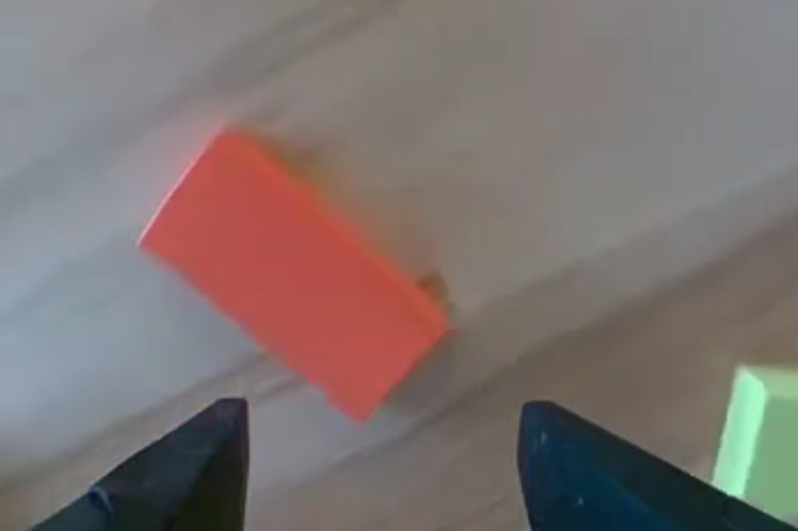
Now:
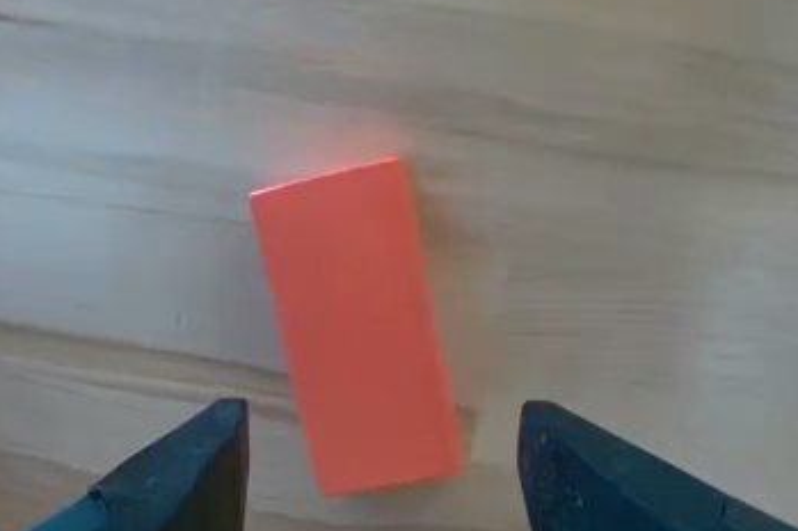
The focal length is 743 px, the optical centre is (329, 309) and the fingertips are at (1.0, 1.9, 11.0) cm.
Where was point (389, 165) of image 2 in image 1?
[223, 138]
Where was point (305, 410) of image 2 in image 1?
[299, 369]
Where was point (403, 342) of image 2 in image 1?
[328, 265]
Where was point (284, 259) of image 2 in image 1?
[200, 268]
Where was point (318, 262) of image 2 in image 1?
[223, 252]
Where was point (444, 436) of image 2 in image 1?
[418, 313]
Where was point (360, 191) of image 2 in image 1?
[216, 174]
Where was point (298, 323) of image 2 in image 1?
[244, 308]
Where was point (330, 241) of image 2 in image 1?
[219, 231]
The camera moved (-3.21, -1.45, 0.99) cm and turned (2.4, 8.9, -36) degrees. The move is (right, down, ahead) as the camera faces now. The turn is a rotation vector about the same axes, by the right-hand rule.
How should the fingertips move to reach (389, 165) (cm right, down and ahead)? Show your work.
Same point in image 1: (223, 138)
Lens distortion: small
With the camera's turn undone = (223, 138) rotated by (-2.4, -8.9, 36) degrees = (226, 100)
Shift in x = 226 - 389 = -163 px
Pixels from centre = 226 - 329 = -103 px
Depth = (focal length * move right - pixels from centre * move ahead) / shift = (743 * (-3.21) - (-103) * 0.99) / (-163) = (-2385.03 - (-101.97)) / (-163) = -2283.06 / (-163) = 14.0 cm
Right of the camera = (x - centre x) * depth / focal length = (389 - 329) * 14.0 / 743 = 1.1 cm
Down from the camera = (y - centre y) * depth / focal length = (165 - 309) * 14.0 / 743 = -2.7 cm
From the fingertips = (right, down, depth) - fingertips = (1.1, -2.7, 14.0) - (1.0, 1.9, 11.0) = (0.1, -4.6, 3.0) cm
Would the fingertips close on that exact spot? no
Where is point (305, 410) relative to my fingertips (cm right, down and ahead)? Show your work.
Same point in image 1: (299, 369)
Lens distortion: small
With the camera's turn undone = (299, 369) rotated by (-2.4, -8.9, 36) degrees = (149, 334)
Shift in x = 149 - 305 = -156 px
Pixels from centre = 149 - 329 = -180 px
Depth = (focal length * move right - pixels from centre * move ahead) / shift = (743 * (-3.21) - (-180) * 0.99) / (-156) = (-2385.03 - (-178.2)) / (-156) = -2206.83 / (-156) = 14.1 cm
Right of the camera = (x - centre x) * depth / focal length = (305 - 329) * 14.1 / 743 = -0.5 cm
Down from the camera = (y - centre y) * depth / focal length = (410 - 309) * 14.1 / 743 = 1.9 cm
From the fingertips = (right, down, depth) - fingertips = (-0.5, 1.9, 14.1) - (1.0, 1.9, 11.0) = (-1.5, 0.0, 3.1) cm
Would the fingertips close on that exact spot? no
